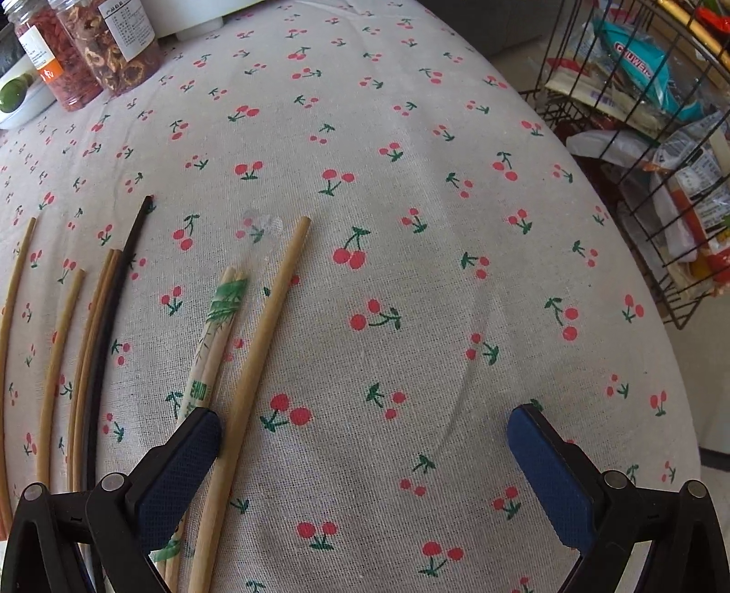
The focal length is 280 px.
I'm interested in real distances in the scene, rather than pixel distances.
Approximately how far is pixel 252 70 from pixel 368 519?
24.7 centimetres

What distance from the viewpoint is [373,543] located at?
93 mm

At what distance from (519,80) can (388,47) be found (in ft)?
2.22

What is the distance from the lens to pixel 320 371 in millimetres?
113

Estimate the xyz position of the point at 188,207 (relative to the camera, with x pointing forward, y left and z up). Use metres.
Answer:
(0.135, 0.083, 0.046)

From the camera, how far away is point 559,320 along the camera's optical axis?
11.7 centimetres

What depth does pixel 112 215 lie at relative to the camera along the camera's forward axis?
0.440 ft

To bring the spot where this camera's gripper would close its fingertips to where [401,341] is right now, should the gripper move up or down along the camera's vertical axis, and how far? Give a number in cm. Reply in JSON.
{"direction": "up", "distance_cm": 2.4}

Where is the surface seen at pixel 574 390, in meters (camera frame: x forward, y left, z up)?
(0.108, -0.080, -0.032)

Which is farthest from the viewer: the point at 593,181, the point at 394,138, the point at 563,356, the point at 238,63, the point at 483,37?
the point at 483,37

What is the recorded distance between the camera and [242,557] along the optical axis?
90 mm

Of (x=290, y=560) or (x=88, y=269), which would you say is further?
(x=88, y=269)

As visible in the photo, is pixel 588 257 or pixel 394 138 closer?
pixel 588 257

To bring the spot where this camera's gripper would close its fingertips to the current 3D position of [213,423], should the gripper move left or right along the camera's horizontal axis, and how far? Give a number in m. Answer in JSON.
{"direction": "left", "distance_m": 0.052}

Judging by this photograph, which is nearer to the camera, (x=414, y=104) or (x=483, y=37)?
(x=414, y=104)

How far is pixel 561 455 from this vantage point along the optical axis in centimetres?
7.3

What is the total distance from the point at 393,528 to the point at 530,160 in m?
0.17

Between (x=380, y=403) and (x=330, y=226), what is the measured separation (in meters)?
0.07

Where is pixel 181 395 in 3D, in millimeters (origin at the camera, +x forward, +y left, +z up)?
(110, 70, -34)

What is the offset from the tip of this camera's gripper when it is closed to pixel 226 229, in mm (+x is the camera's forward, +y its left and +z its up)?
(2, 61, 69)

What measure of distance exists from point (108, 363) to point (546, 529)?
0.623 feet

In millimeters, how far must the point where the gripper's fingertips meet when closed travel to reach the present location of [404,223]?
71

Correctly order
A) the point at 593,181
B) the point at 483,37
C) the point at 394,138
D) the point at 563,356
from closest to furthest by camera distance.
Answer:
the point at 563,356
the point at 394,138
the point at 593,181
the point at 483,37

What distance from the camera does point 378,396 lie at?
0.11 metres

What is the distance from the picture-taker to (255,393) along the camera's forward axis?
110mm

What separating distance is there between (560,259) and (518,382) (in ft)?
0.19

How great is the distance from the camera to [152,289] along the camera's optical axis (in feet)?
0.40
